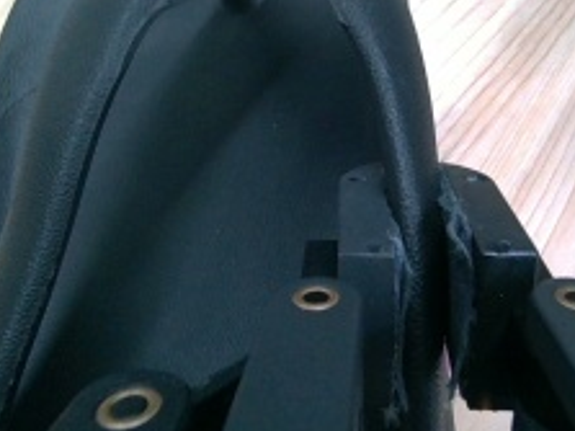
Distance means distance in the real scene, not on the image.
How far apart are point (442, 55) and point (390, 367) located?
14.9 cm

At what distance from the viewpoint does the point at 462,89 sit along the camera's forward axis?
0.635 ft

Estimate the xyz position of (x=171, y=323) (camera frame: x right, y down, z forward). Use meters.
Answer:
(-0.028, 0.027, 0.142)

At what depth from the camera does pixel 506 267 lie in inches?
2.88

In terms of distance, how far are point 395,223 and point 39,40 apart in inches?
5.64

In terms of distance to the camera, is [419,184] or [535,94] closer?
[419,184]

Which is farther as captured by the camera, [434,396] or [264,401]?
[434,396]

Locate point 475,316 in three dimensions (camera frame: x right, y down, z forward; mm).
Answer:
(27, 14, 76)

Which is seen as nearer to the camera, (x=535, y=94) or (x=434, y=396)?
(x=434, y=396)

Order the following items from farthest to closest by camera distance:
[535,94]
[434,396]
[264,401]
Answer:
1. [535,94]
2. [434,396]
3. [264,401]

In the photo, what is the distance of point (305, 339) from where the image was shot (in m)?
0.067

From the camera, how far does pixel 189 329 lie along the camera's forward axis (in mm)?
141

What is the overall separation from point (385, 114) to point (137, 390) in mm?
58

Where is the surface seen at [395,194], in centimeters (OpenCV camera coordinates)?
(1.8, -0.3, 9.1)

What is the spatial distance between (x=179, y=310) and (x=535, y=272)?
9.3 cm

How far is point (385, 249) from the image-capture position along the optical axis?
78mm

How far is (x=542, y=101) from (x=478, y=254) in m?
0.145

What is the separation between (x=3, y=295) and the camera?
0.311 ft

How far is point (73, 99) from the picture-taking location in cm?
9.3

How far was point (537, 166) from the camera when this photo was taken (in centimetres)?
18.7

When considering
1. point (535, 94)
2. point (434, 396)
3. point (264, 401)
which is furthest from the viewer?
point (535, 94)

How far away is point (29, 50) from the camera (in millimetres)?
181
